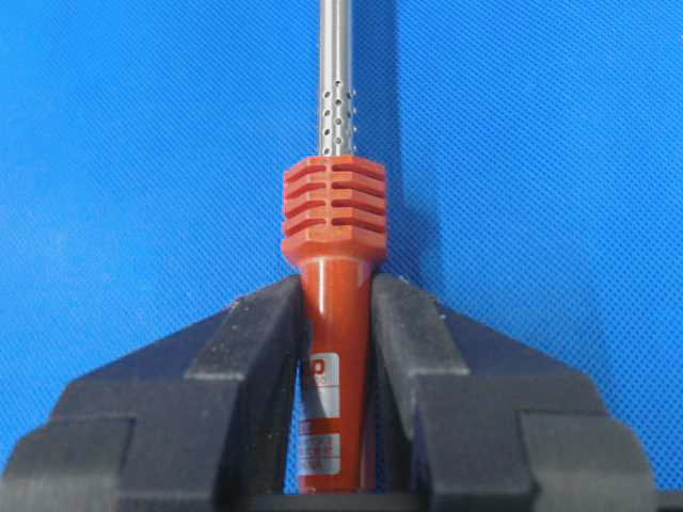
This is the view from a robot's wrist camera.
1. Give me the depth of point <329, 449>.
138 millimeters
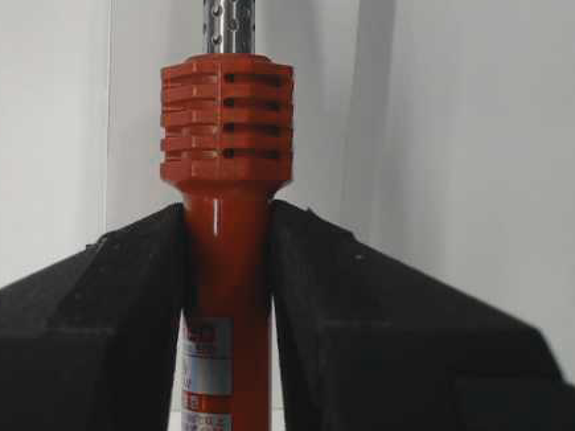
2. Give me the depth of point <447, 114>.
227 millimeters
